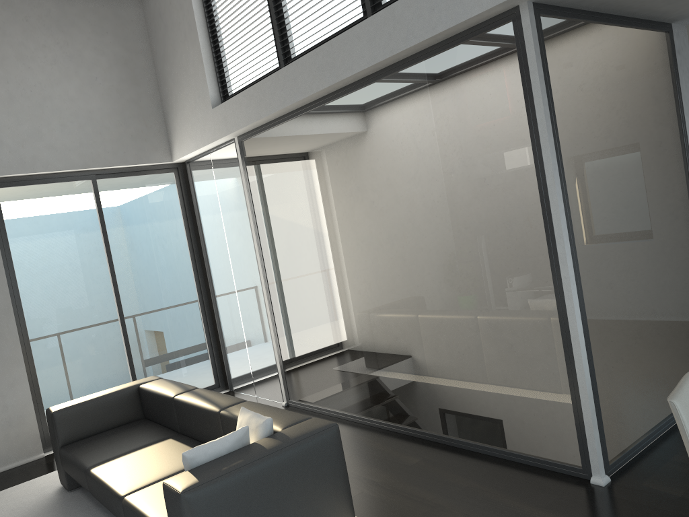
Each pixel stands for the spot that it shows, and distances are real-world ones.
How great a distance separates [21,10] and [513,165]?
5131mm

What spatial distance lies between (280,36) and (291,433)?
3.31 meters

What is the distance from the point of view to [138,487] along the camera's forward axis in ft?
11.5

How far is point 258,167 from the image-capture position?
5605mm

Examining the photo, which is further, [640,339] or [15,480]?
[15,480]

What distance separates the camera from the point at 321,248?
16.6ft

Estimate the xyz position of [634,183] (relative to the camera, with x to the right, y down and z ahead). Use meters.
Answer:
(1.86, -0.48, 3.83)

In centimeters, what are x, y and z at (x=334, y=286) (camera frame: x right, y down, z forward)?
(-8, 23, 501)

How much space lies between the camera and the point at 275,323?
231 inches

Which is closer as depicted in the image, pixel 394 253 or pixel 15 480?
pixel 394 253

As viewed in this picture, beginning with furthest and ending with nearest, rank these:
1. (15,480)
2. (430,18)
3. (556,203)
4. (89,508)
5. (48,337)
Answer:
1. (48,337)
2. (15,480)
3. (89,508)
4. (430,18)
5. (556,203)

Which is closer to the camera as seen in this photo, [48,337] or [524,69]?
[524,69]

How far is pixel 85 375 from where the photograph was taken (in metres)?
6.10

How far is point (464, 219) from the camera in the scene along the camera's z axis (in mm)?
3809

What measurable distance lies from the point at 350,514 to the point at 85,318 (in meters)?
4.06

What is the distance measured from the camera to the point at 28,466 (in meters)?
5.50

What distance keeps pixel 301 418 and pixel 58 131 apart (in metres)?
4.30

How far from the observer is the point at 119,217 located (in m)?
6.42

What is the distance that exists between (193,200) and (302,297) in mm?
2175

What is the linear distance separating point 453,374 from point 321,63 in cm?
243

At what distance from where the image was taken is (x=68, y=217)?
6.09 m

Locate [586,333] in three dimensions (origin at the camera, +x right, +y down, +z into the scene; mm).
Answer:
(1367, 424, 3373)

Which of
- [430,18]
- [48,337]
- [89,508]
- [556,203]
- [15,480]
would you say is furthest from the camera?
[48,337]
